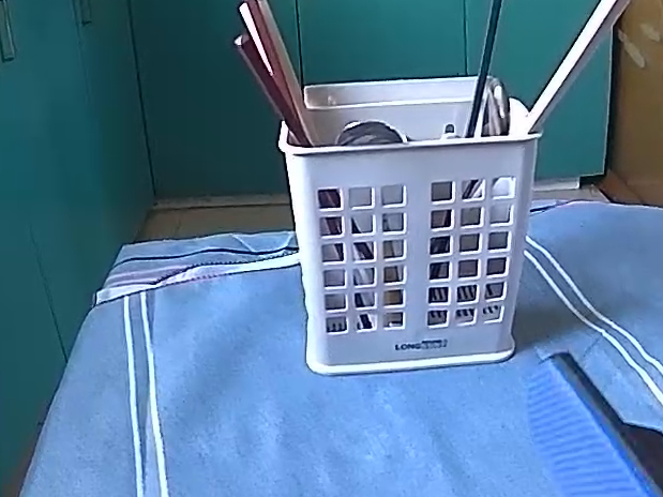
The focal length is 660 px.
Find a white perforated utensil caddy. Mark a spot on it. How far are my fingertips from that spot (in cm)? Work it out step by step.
Where the fingertips would meet: pixel (258, 342), depth: about 13.1 cm
White perforated utensil caddy: pixel (410, 231), depth: about 36.7 cm
Forward = object depth - fingertip depth = 36.7 - 13.1 = 23.6 cm
Right of the fingertips: about 8.6 cm
Down from the fingertips: about 0.0 cm
Total distance = sqrt(forward^2 + right^2 + down^2) = sqrt(23.6^2 + 8.6^2 + 0.0^2) = 25.1 cm
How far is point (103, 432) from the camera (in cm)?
37.3
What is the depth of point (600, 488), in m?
0.083
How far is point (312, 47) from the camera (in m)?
1.638
